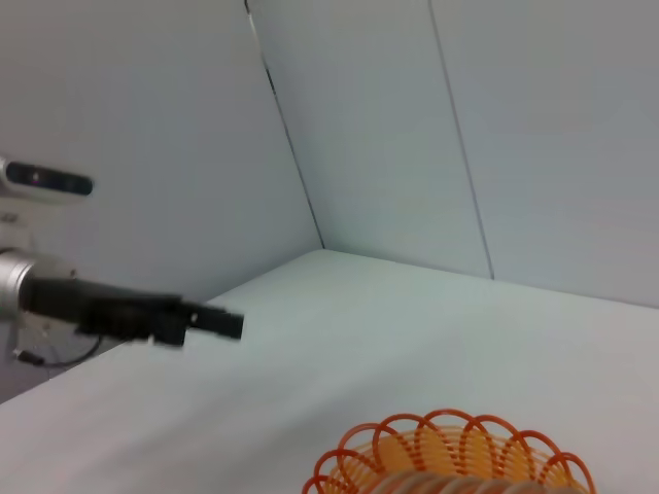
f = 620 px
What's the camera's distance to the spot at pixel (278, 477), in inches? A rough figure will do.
It's about 20 inches away.
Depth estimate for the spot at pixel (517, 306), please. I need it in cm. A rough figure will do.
65 centimeters.
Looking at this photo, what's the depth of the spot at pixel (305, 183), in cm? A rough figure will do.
I'd estimate 106 centimeters.
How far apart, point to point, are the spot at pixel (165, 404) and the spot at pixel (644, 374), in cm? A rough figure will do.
That's roughly 48 centimeters.
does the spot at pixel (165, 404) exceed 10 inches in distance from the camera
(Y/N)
Y.
